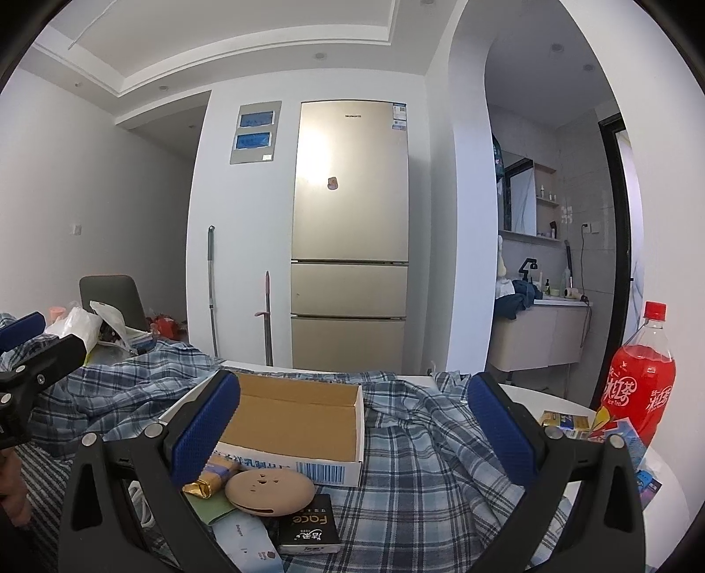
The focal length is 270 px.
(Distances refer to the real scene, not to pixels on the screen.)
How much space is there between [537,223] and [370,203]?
1.389m

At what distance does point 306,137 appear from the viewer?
111.6 centimetres

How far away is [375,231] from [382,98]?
1.198m

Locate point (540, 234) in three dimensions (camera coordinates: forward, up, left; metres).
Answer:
(1.633, 0.446, -1.418)

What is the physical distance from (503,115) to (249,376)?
7.693 ft

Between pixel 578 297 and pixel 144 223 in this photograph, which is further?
pixel 144 223

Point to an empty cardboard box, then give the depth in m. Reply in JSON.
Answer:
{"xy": [295, 423], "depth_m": 0.350}

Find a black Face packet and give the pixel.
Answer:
(308,529)

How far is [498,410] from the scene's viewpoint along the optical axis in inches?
3.09

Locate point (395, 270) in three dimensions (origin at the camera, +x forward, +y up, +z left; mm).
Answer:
(1189, 104, -197)

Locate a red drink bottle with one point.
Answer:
(639, 388)

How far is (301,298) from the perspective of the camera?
1205 millimetres

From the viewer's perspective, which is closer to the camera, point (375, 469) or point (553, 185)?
point (375, 469)

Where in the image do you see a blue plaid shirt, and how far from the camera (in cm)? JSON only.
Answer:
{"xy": [418, 458], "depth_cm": 27.9}

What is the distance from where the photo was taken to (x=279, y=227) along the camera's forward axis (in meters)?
1.667

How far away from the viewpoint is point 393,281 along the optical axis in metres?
1.193

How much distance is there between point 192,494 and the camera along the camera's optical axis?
16.5 cm

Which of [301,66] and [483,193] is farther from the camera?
[301,66]

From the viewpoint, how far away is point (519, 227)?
1702mm

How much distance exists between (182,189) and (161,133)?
0.979 metres

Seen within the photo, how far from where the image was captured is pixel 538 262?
1.653 m
